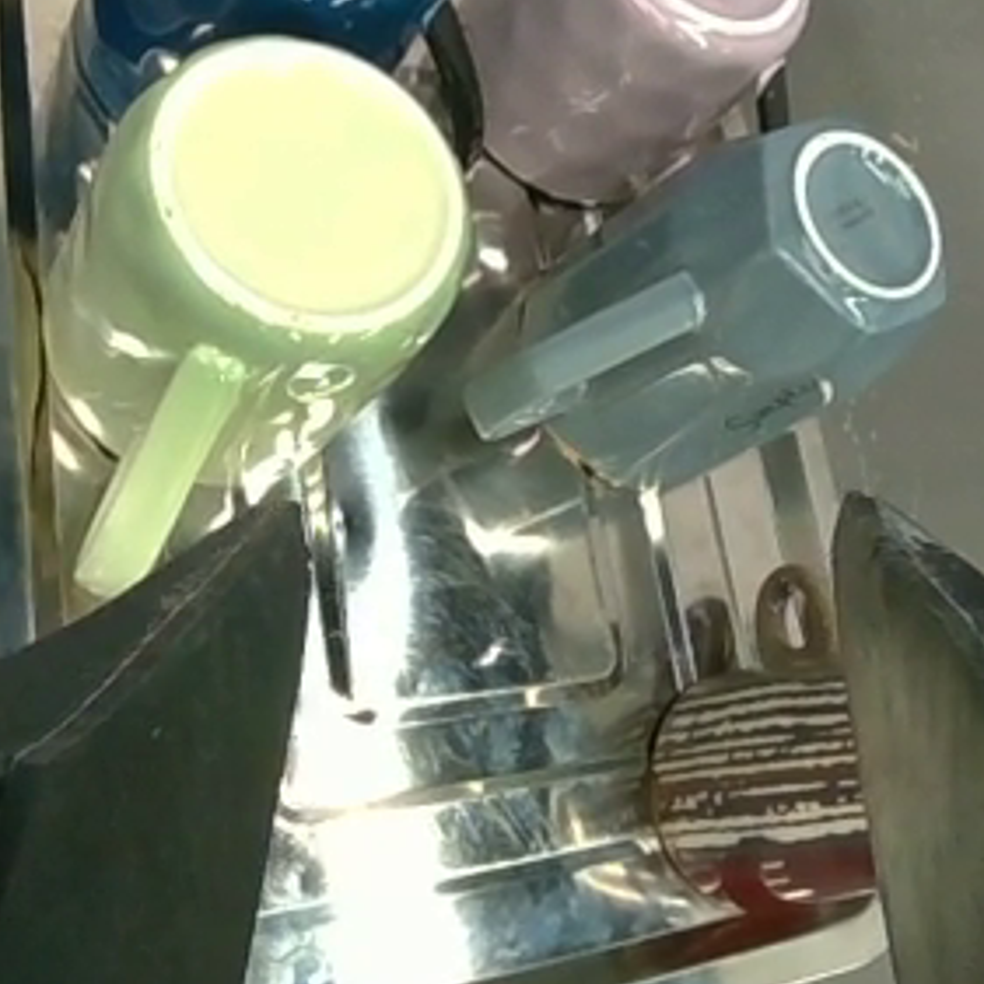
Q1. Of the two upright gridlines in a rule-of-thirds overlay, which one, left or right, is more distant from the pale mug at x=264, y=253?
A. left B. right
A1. B

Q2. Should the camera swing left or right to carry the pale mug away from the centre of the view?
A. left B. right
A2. B

